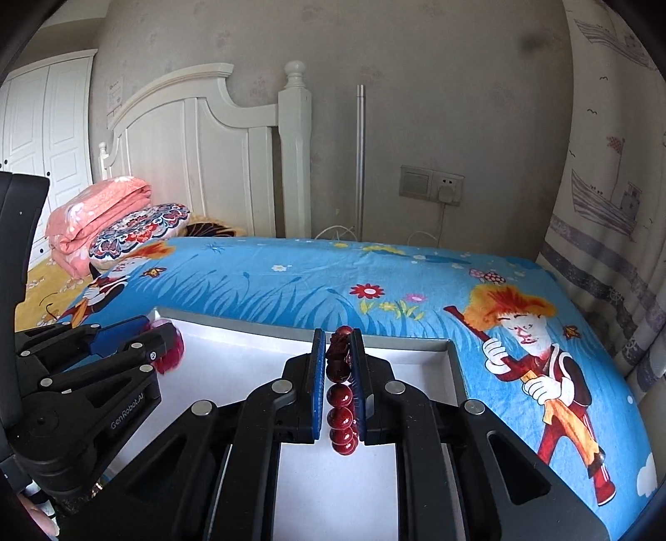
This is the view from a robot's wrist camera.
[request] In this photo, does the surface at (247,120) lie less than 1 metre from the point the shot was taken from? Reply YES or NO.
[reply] YES
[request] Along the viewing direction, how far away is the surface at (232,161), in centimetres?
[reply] I'd say 73.7 centimetres.
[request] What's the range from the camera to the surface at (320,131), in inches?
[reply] It's 25.7 inches away.
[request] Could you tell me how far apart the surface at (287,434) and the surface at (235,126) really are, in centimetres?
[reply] Estimated: 85.3 centimetres.
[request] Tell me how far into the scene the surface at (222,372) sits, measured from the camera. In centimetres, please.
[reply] It's 19.2 centimetres away.
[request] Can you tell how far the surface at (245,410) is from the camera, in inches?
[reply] It's roughly 2.4 inches from the lens.
